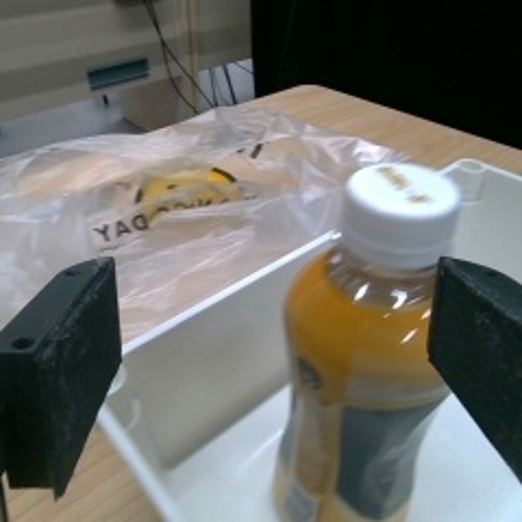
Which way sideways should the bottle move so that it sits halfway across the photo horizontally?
left

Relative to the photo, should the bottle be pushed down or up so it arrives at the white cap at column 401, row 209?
up

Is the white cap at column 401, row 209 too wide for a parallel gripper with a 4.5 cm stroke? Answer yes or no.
no

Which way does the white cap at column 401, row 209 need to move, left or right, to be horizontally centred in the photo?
left

